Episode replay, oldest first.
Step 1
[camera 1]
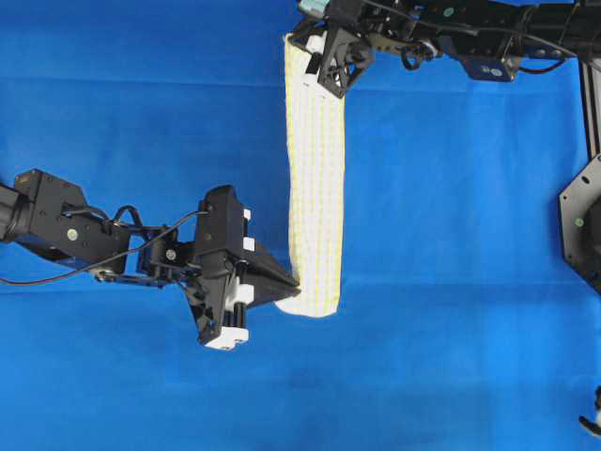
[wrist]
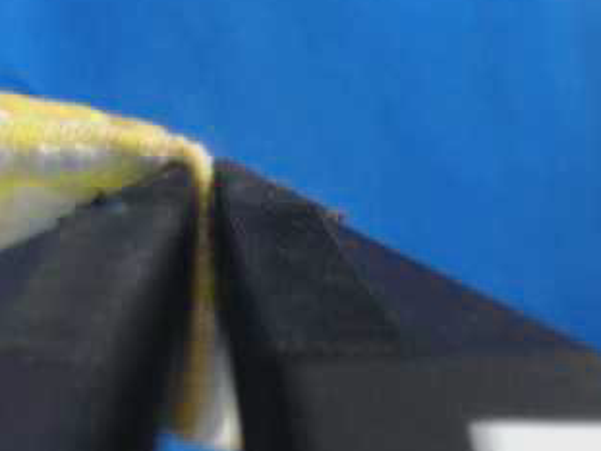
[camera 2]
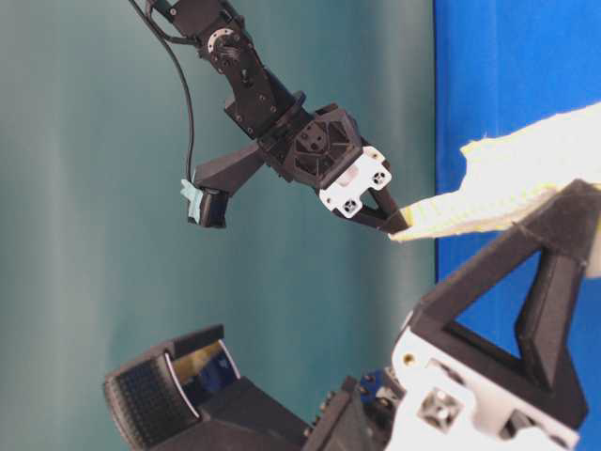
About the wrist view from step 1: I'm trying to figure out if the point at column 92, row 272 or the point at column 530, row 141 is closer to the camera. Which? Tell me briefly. The point at column 92, row 272.
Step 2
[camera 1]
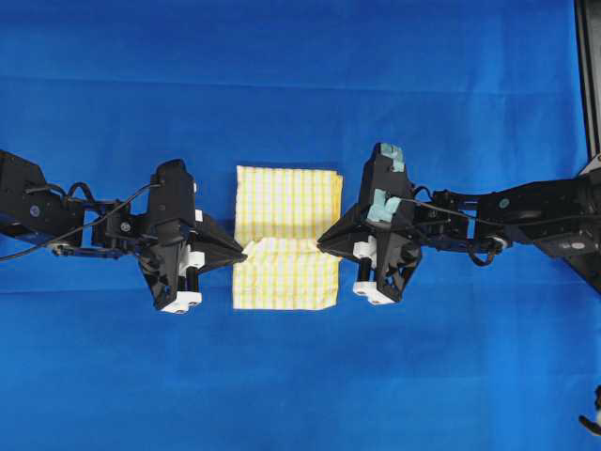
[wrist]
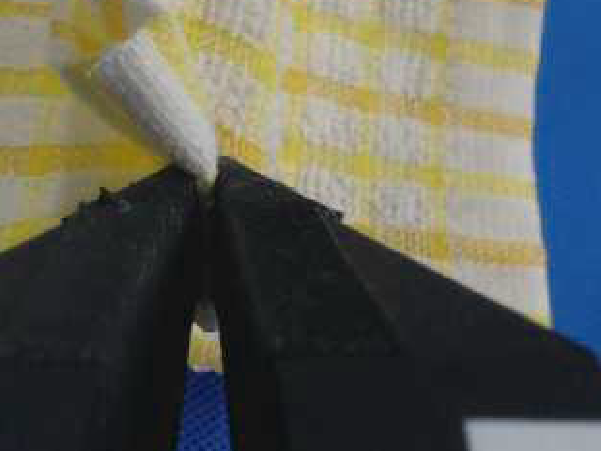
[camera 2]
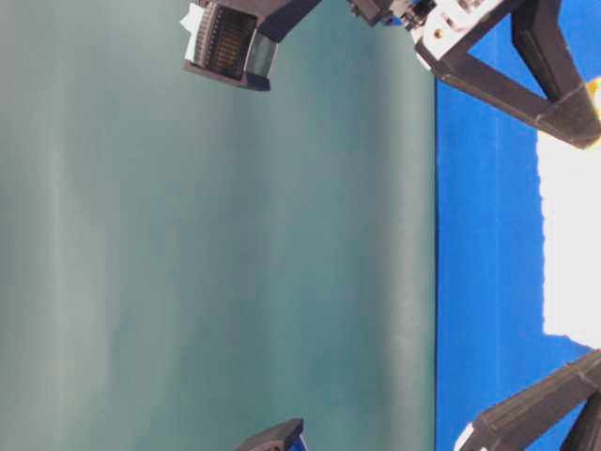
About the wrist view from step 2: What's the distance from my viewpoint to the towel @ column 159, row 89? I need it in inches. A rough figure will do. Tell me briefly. 5 in or so.
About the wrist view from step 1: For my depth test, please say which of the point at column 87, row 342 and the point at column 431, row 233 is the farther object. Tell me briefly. Looks like the point at column 431, row 233.
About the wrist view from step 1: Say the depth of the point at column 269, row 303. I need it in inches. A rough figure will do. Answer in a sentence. It's 4 in away.
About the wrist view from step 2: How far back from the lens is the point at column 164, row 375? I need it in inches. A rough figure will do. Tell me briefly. Maybe 5 in.
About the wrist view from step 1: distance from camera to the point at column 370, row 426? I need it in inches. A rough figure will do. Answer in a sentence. It's 4 in away.
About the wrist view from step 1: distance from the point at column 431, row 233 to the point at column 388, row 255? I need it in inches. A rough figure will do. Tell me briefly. Somewhere around 6 in.
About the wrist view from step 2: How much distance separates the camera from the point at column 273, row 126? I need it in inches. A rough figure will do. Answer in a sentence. The camera is 8 in from the point at column 273, row 126.
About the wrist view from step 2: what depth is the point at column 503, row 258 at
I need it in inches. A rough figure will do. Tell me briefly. About 8 in.
